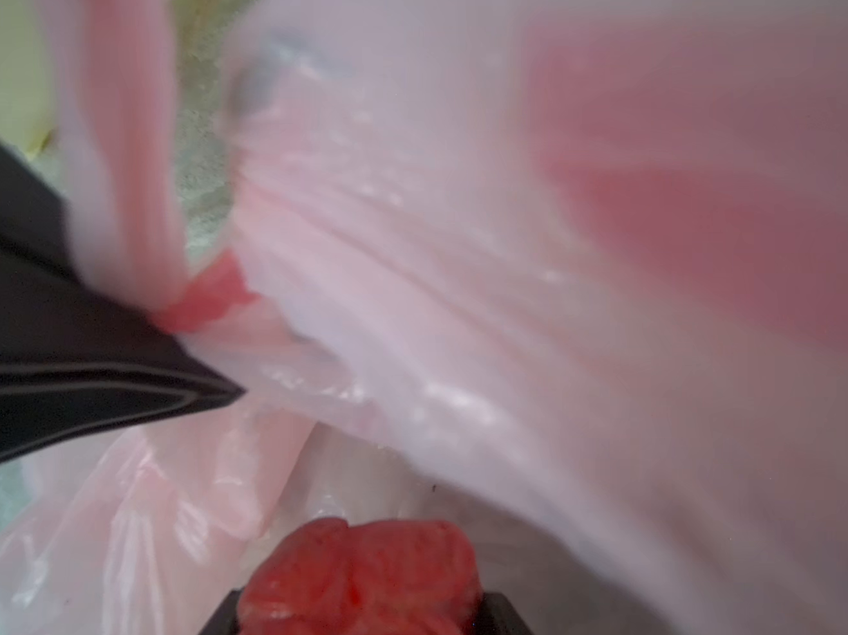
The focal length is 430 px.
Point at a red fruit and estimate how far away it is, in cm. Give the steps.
Position in the image: (414, 560)
Opposite edges: (351, 572), (478, 576)
Apparent size = sqrt((478 - 351)^2 + (576 - 572)^2) = 127 px
Real size ≈ 2.6 cm
Depth = focal length * real size / apparent size = 430 * 2.6 / 127 = 8.8 cm
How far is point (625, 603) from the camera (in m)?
0.129
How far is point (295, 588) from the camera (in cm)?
8.4
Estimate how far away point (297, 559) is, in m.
0.088
